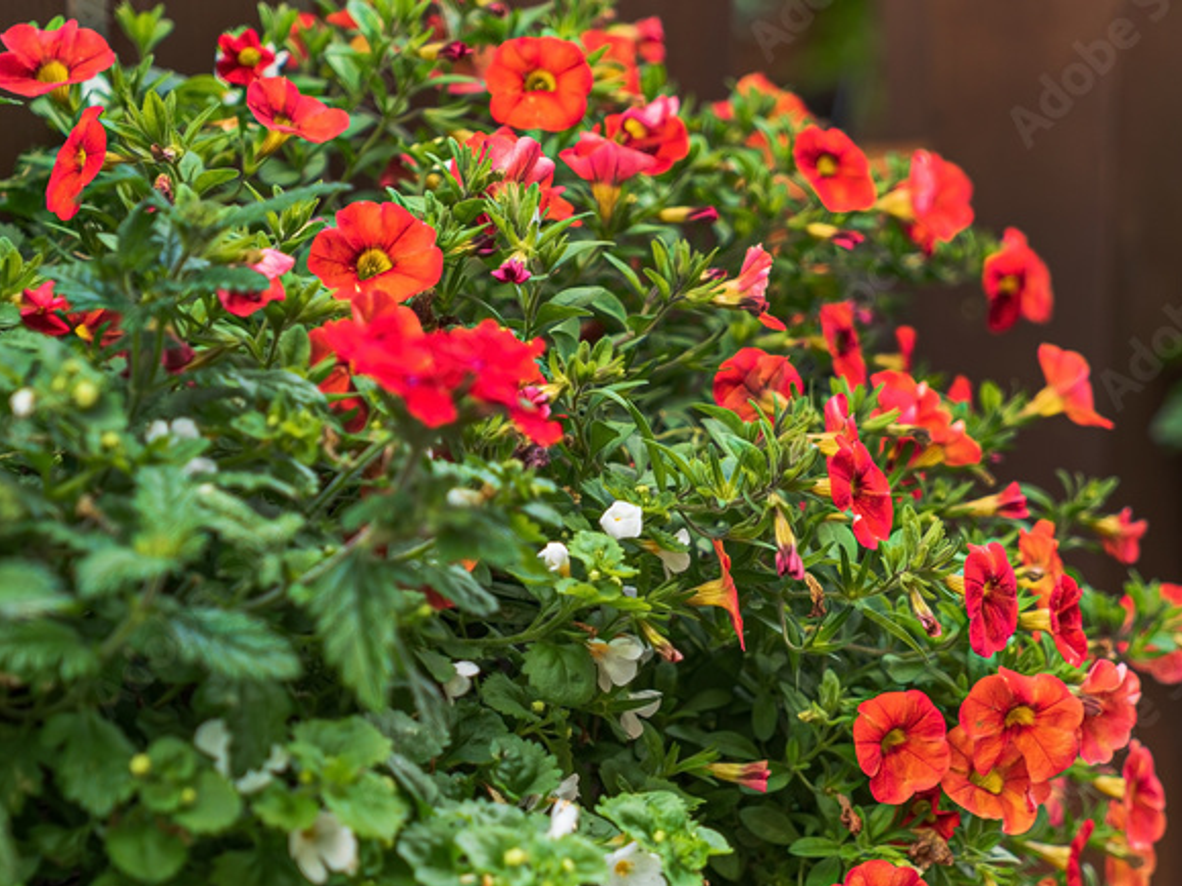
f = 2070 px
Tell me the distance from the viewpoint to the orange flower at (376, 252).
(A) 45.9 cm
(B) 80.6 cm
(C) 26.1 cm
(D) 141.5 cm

A

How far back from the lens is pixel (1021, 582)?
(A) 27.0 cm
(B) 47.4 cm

B

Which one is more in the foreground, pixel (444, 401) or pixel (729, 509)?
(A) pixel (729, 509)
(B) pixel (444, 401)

B

